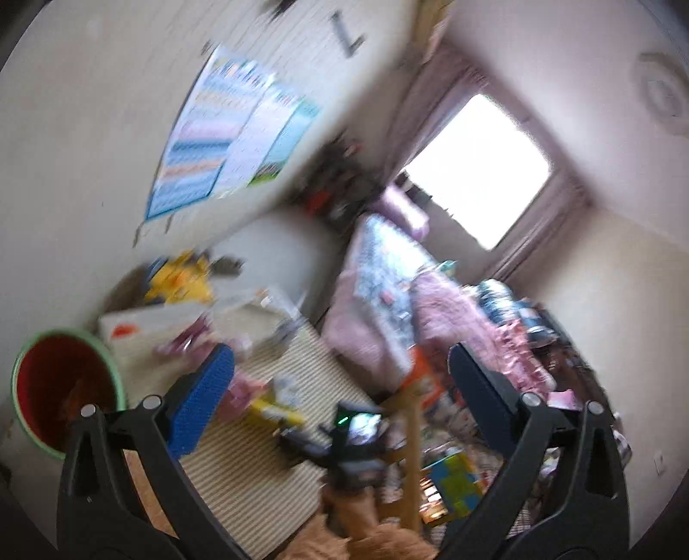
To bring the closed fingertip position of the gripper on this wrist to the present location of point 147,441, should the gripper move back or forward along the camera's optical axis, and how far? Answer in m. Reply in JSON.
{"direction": "back", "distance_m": 0.086}

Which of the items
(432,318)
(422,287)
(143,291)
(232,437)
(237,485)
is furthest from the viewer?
(422,287)

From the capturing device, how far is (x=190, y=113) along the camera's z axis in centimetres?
55.0

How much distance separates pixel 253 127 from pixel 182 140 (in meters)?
0.414

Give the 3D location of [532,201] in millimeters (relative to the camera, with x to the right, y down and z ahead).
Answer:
(2263, -823, 2503)

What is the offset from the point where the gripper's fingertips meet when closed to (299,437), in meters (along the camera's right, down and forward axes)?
(-0.063, 0.211, 0.199)

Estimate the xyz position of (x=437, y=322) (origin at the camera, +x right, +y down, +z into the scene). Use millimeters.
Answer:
(408, 222, 1079)

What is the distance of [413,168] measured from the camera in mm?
2667

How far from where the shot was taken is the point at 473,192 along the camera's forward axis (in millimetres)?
2643

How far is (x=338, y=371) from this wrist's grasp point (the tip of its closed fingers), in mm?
624

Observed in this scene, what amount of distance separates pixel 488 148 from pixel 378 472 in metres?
3.112

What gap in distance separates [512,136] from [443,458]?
10.305ft

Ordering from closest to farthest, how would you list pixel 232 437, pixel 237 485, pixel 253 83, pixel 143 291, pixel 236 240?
1. pixel 237 485
2. pixel 232 437
3. pixel 253 83
4. pixel 143 291
5. pixel 236 240

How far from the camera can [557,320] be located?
86.12 inches

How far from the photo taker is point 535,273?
9.018ft

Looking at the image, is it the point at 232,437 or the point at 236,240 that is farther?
the point at 236,240

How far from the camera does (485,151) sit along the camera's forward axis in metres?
2.428

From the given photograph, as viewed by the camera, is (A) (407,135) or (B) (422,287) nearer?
(B) (422,287)

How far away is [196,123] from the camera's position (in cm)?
61.6

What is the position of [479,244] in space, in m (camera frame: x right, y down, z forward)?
(1.636, -0.312, 2.860)

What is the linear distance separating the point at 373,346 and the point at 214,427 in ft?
1.758

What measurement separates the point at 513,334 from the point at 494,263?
1557 millimetres

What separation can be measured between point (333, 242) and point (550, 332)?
2382 mm

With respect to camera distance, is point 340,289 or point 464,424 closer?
point 464,424

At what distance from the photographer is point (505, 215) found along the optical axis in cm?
265.2

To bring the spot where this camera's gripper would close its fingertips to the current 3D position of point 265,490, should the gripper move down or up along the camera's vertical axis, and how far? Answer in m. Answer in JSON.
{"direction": "down", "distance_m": 0.364}

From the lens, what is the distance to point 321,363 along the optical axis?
68.9 centimetres
